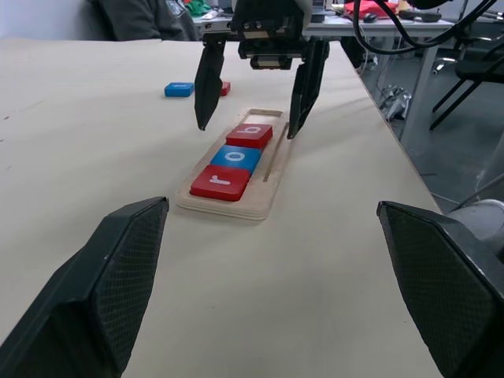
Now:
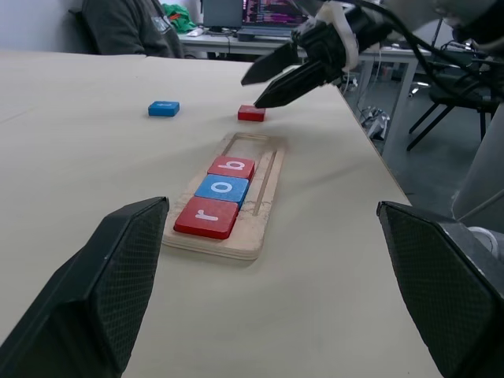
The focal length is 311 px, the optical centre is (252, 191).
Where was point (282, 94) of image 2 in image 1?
moved
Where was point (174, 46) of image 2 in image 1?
[189, 29]
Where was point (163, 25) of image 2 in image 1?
[177, 9]
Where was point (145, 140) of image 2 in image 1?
[162, 118]
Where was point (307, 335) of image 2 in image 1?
[310, 282]
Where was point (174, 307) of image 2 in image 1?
[190, 258]
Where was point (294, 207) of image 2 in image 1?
[304, 174]
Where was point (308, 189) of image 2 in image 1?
[317, 158]
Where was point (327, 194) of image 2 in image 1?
[336, 162]
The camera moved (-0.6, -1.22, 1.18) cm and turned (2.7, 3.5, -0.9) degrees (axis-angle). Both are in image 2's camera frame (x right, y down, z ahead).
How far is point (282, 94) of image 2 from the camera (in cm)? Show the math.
In image 1: it moved, so can't triangulate
Depth by eye: about 31.3 cm
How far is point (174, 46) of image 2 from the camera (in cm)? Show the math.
In image 1: (189, 29)
Lens distortion: small
With the camera's turn undone = (189, 29) rotated by (-2.7, -3.5, 0.9) degrees = (173, 44)
Shift in y = 44 - 46 = -2 px, too small to triangulate
Depth by eye: about 99.3 cm
